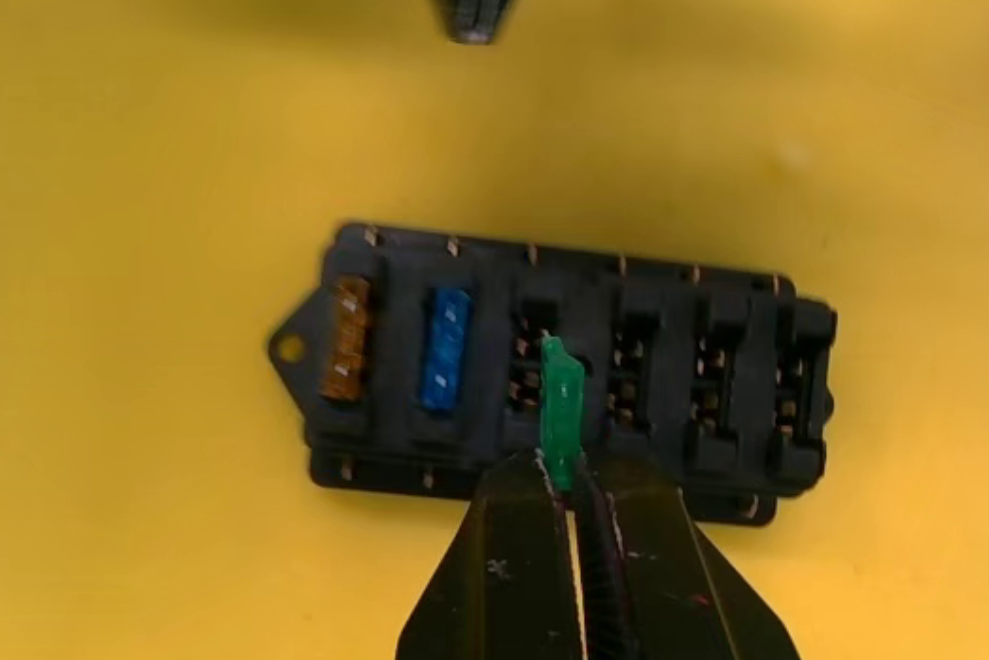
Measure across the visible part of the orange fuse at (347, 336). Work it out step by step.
Physical size ≈ 2.2 cm
Edges: (339, 402), (356, 276)
Size in pixels = √((356 - 339)² + (402 - 276)²) = 127 px
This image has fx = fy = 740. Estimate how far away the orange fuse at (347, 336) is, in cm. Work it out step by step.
Distance from the camera = focal length × physical size / size in pixels = 740 × 2.2 / 127 = 12.8 cm
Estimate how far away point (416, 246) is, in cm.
13.8
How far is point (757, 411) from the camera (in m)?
0.13
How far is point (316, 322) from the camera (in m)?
0.14
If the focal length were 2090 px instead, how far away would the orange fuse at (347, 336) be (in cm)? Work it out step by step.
Distance from the camera = focal length × physical size / size in pixels = 2090 × 2.2 / 127 = 36.2 cm
